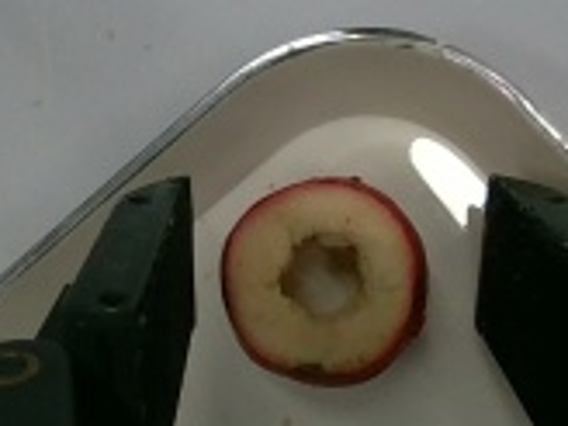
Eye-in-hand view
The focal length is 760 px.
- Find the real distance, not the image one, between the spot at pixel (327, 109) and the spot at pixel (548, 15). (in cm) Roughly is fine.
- 4cm
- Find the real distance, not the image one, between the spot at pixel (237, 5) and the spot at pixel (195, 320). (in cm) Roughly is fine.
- 6cm
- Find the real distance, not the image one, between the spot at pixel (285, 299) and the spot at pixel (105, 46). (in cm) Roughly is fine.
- 6cm
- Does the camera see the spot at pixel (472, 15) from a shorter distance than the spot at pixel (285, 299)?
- nope
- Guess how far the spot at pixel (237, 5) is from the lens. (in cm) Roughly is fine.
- 13cm
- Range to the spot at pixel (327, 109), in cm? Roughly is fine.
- 12cm
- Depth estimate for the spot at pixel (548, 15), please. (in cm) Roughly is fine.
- 12cm
